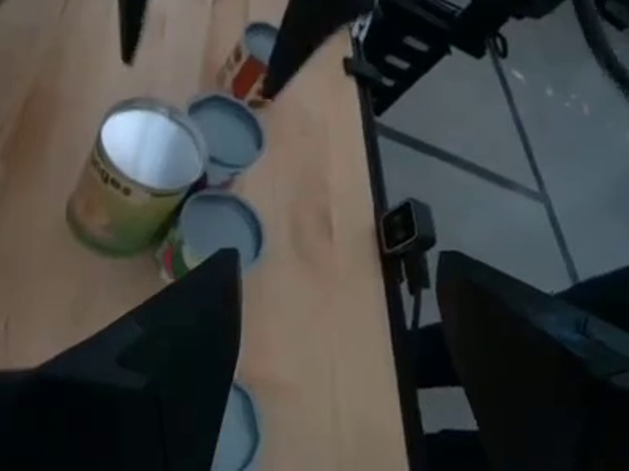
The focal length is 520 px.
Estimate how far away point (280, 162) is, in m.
0.504
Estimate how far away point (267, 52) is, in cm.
49.2
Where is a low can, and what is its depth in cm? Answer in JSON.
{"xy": [145, 165], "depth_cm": 30.8}
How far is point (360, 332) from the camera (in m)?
0.450
